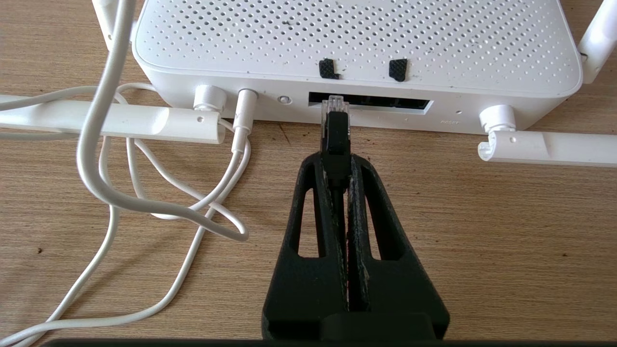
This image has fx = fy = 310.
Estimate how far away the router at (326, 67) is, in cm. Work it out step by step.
Actual size ≈ 20.1 cm
Endpoints: (140, 67), (582, 67)
Apparent size = 582 − 140 = 442 px
Depth = focal length × actual size ÷ apparent size = 310 × 20.1 ÷ 442 = 14.1 cm
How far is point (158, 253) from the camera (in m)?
0.14
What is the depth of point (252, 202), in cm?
15.2
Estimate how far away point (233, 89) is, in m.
0.14
